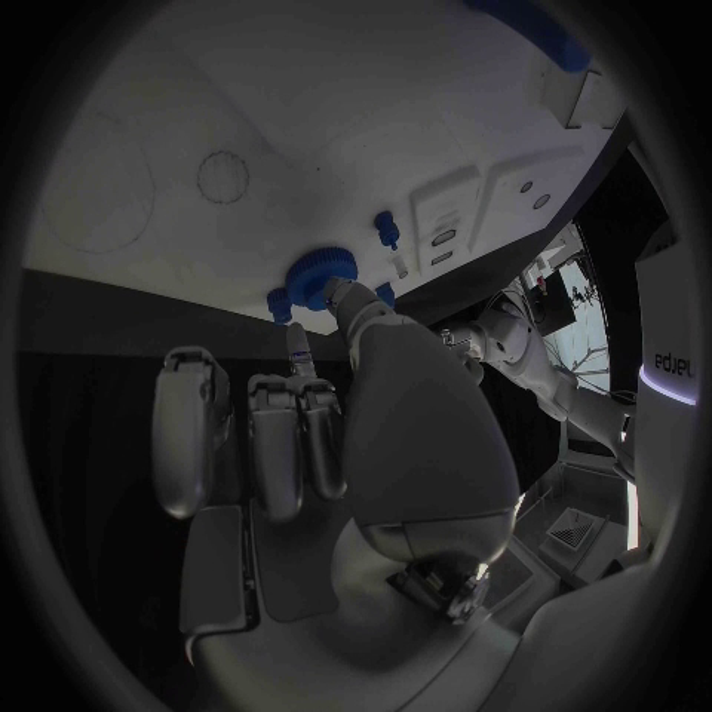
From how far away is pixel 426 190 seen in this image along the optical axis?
11.1 centimetres

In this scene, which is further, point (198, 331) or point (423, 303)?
point (423, 303)

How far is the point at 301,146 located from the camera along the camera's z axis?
68mm

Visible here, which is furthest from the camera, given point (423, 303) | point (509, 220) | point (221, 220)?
point (423, 303)

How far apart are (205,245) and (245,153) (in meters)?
0.05

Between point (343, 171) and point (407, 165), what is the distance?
0.04 meters

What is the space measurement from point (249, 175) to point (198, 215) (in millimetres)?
32

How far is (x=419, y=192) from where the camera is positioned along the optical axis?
11.2 cm

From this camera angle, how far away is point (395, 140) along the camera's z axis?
0.08m

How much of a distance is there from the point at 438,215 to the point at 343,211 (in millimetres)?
75

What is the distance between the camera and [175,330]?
0.15 m

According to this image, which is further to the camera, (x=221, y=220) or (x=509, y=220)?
(x=509, y=220)

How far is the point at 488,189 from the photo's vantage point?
11.3cm

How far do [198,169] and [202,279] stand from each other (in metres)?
0.07

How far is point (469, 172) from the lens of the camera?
0.10m

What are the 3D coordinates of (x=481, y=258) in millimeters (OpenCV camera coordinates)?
(199, -119, 254)

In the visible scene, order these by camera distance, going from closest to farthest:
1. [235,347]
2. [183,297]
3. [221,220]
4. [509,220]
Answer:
[221,220] < [183,297] < [509,220] < [235,347]

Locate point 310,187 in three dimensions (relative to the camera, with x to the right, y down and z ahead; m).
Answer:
(-0.022, -0.071, 0.090)

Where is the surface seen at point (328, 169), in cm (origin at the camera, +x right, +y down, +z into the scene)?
(-1.2, -7.5, 8.4)

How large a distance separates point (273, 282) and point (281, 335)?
12.4 centimetres

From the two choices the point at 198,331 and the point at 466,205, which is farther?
the point at 198,331

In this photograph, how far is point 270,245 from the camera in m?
0.12

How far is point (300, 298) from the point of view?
0.522 ft
